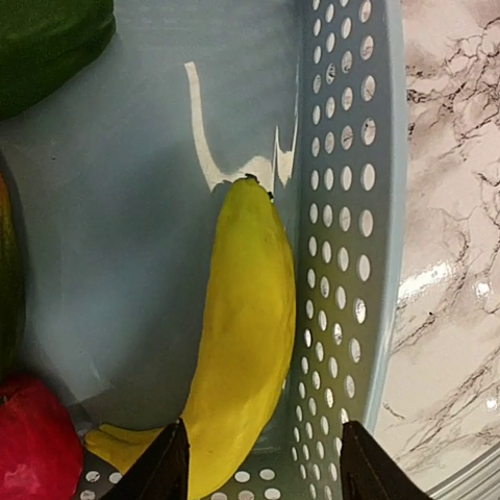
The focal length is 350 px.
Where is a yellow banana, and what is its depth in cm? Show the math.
Location: (246, 348)
Edges: (202, 335), (290, 351)
Size in pixels = √((290 - 202)² + (351 - 335)²) = 89 px
Physical size ≈ 3.2 cm
Depth = focal length × physical size / size in pixels = 350 × 3.2 / 89 = 12.6 cm
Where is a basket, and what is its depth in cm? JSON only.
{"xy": [280, 91], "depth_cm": 16.2}
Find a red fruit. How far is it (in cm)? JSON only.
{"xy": [11, 443], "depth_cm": 11.0}
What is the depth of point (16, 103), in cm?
12.1
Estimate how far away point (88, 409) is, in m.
0.175
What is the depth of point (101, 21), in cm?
11.2
